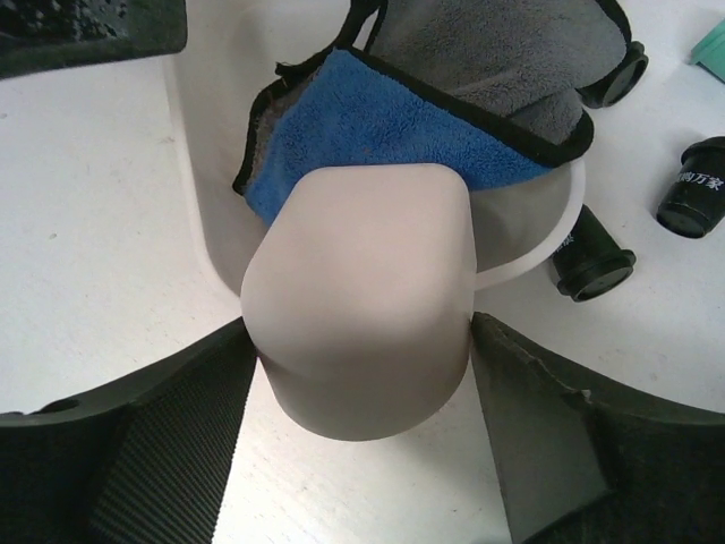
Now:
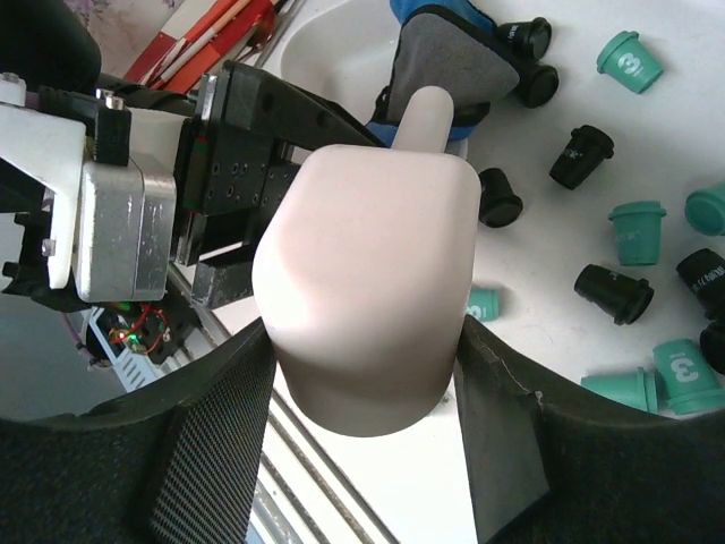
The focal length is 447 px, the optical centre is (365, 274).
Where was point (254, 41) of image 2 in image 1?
out of view
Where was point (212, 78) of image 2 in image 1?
out of view
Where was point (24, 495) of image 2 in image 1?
on the gripper
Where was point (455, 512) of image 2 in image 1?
out of view
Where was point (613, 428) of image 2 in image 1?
on the gripper
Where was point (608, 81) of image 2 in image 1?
[699, 76]
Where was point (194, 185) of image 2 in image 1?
out of view
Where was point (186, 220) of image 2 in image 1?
out of view
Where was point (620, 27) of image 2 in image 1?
[699, 4]
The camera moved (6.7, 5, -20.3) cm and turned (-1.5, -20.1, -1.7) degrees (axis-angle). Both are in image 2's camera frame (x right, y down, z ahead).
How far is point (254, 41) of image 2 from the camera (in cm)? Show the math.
In image 1: out of view, so can't triangulate
Depth by eye ~ 56.8 cm
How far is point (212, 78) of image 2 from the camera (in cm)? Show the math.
In image 1: out of view, so can't triangulate
Depth by eye ~ 17.2 cm
